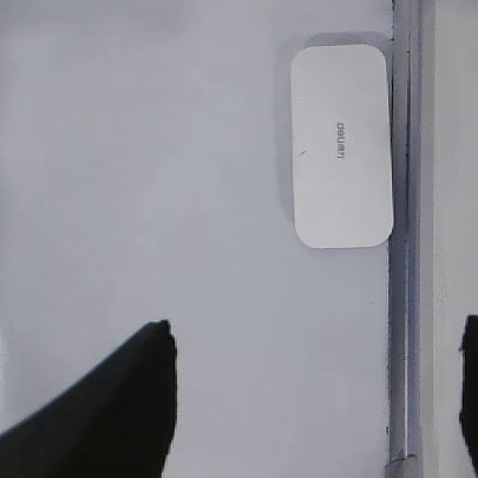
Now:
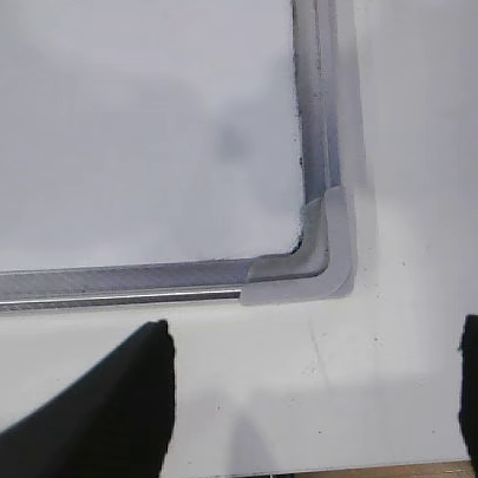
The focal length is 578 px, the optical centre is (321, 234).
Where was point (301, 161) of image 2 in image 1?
[387, 429]
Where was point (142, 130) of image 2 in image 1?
[277, 394]
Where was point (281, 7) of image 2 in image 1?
[380, 307]
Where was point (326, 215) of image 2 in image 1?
[403, 477]
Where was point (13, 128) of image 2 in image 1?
[191, 386]
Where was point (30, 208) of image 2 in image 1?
[200, 446]
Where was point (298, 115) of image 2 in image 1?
[387, 391]
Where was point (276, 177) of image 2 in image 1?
[369, 438]
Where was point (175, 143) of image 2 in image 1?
[299, 405]
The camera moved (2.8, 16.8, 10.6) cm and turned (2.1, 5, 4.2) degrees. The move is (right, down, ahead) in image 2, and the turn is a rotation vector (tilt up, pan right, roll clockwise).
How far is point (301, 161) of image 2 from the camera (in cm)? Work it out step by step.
In image 1: (387, 429)
Lens distortion: small
Without the rotation = (387, 429) rotated by (-2.1, -5, -4.2) degrees = (352, 448)
Shift in y = 448 - 161 = 287 px
Pixels from centre = 448 - 234 = 214 px
Depth = (focal length · move down - pixels from centre · move ahead) / shift = (578 · 16.8 - 214 · 10.6) / 287 = (9710.4 - 2268.4) / 287 = 7442 / 287 = 25.9 cm
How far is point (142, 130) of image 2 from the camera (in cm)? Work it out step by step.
In image 1: (277, 394)
Lens distortion: small
Without the rotation = (277, 394) rotated by (-2.1, -5, -4.2) degrees = (238, 423)
Shift in y = 423 - 130 = 293 px
Pixels from centre = 423 - 234 = 189 px
Depth = (focal length · move down - pixels from centre · move ahead) / shift = (578 · 16.8 - 189 · 10.6) / 293 = (9710.4 - 2003.4) / 293 = 7707 / 293 = 26.3 cm
